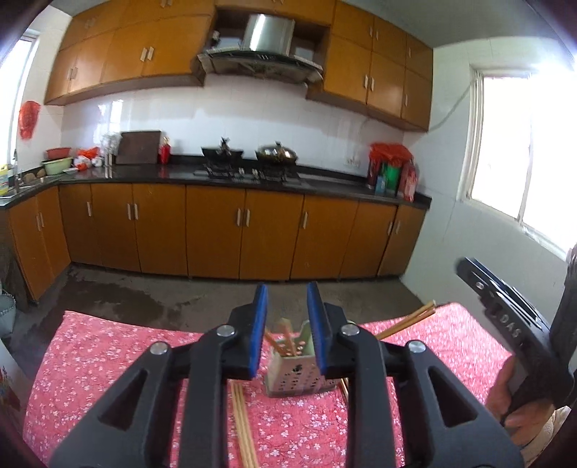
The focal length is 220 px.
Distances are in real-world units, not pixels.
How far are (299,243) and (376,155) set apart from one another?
1.150 m

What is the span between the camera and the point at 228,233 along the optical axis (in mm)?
1431

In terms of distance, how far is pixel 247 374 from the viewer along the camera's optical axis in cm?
6.4

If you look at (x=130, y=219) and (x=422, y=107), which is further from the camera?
(x=422, y=107)

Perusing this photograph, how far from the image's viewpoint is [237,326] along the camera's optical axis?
0.084 m

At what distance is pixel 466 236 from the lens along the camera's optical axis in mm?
1307

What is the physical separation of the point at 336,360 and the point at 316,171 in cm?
200.3

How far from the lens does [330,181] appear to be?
72.09 inches

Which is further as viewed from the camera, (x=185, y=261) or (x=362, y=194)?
(x=362, y=194)

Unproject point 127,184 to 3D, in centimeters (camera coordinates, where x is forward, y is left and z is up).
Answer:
(113.5, 103.4, 33.2)

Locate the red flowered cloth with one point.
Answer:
[108, 360]

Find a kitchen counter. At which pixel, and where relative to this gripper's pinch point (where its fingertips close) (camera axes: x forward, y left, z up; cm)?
[217,180], offset (116.8, 42.7, 37.2)

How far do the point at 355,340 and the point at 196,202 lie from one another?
1.386m

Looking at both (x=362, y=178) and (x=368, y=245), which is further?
(x=362, y=178)

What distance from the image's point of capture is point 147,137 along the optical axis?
146.8 centimetres

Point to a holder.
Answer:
(284, 341)

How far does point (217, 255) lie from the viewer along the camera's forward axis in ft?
4.864

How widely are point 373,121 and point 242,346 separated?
2.319 m

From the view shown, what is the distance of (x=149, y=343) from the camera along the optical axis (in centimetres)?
34.4

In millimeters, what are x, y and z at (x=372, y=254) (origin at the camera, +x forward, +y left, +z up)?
(1769, -720, -163)
